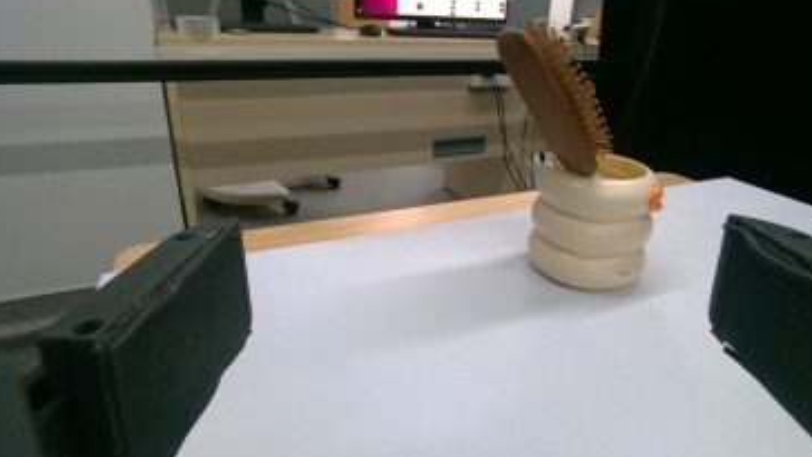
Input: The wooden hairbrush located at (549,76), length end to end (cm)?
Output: 11.6cm
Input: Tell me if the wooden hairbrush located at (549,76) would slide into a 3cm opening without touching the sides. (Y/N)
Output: N
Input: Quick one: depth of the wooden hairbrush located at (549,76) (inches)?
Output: 13.2in
